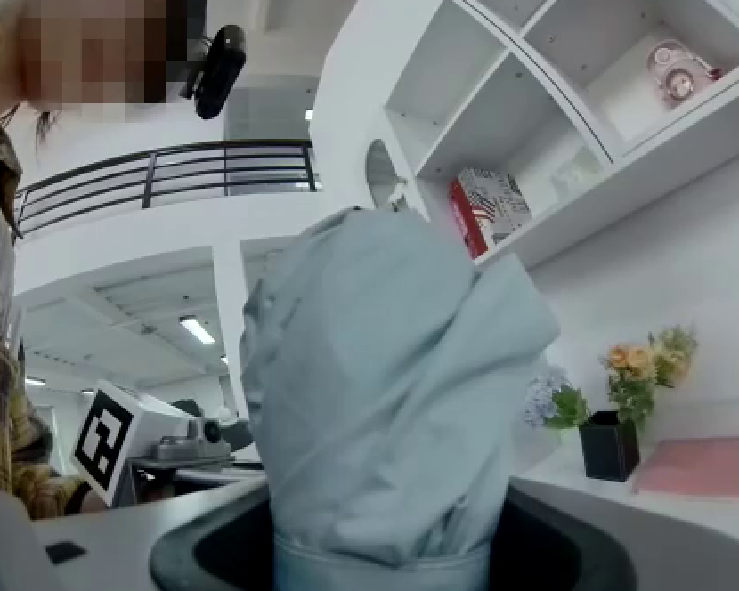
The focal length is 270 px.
the spot at pixel x=447, y=543 or the spot at pixel x=597, y=141 nearer camera:
the spot at pixel x=447, y=543
the spot at pixel x=341, y=426 / the umbrella @ x=380, y=394 distance:
1.3 centimeters
the spot at pixel x=341, y=426 vs the spot at pixel x=330, y=157 closest:
the spot at pixel x=341, y=426
camera-to-umbrella @ x=380, y=394 distance:
6.6 centimeters
